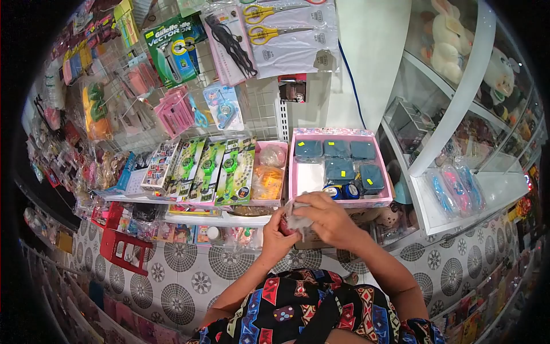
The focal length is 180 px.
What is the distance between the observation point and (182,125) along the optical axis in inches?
21.09

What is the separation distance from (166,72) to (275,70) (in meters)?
0.298

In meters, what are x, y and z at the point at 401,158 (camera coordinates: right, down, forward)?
(0.398, -0.087, 0.498)

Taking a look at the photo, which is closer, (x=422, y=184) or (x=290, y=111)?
(x=422, y=184)

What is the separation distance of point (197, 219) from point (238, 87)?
74.2 centimetres

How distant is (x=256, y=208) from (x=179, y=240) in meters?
0.791

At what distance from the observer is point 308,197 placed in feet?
1.090

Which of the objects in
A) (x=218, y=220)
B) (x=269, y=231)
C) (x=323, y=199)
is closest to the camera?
(x=323, y=199)

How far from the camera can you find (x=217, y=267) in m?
1.202

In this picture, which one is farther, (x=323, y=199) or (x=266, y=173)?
(x=266, y=173)

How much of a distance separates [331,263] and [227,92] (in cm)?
126.0

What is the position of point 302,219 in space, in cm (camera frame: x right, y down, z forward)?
(3.6, 6.7, 33.1)

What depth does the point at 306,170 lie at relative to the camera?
0.613 metres

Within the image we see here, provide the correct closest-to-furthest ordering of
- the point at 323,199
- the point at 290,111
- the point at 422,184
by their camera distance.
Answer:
the point at 323,199 → the point at 422,184 → the point at 290,111

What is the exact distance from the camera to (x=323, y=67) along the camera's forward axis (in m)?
0.507

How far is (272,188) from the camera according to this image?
0.562m

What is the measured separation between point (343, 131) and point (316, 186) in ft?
0.811

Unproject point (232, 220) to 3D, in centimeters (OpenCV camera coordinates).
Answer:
(-27.8, 19.5, 91.1)

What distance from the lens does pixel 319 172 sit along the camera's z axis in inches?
23.73

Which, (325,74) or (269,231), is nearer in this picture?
(269,231)

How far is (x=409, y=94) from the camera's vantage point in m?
0.509

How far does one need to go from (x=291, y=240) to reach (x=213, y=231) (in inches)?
35.08

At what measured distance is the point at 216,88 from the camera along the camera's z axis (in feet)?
1.319
